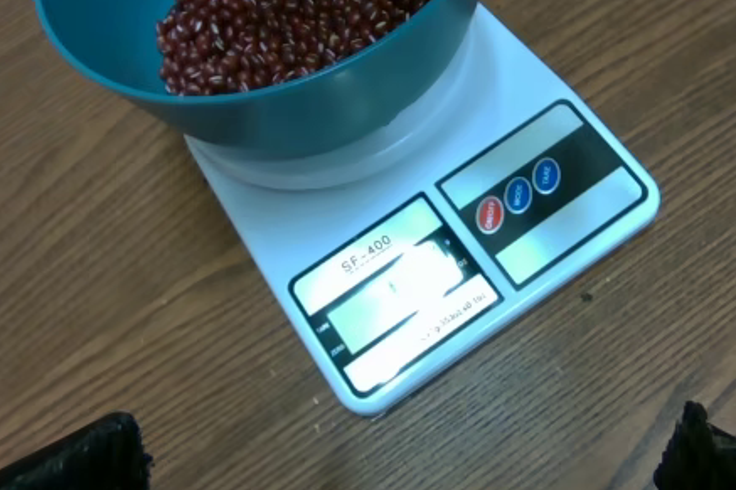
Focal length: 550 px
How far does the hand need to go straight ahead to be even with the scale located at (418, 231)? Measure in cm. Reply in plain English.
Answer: 13.3 cm or so.
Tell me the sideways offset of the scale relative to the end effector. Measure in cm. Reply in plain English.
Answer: 0.2 cm right to line up with the scale.
